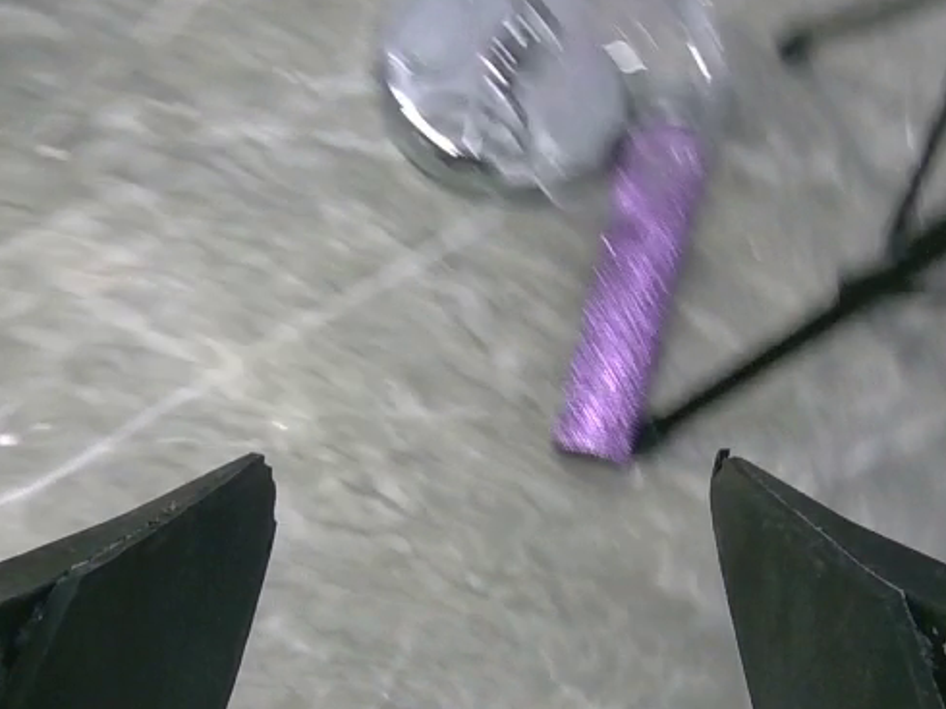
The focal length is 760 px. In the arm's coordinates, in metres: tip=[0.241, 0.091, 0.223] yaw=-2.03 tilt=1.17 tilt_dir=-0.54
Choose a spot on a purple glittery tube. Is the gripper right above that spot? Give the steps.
Purple glittery tube: pixel (661, 172)
Spot straight below the gripper: (429, 550)
Offset right in the image ≈ 0.110 m
Offset up in the image ≈ 0.187 m
Image right, in the arm's axes = (cos(yaw), sin(yaw)) = (cos(-2.03), sin(-2.03)) = (-0.443, -0.896)
Image up, in the arm's axes = (-sin(yaw), cos(yaw)) = (0.896, -0.443)
Move = offset right × image right + offset up × image up = 0.110 × (-0.443, -0.896) + 0.187 × (0.896, -0.443) = (0.119, -0.181) m
Goal = tip + move = (0.241, 0.091) + (0.119, -0.181) = (0.360, -0.090) m
Length of the move = √(0.119² + (-0.181)²) = 0.217 m
Lined up (within 0.02 m)? 0.217 ≥ 0.02, so no
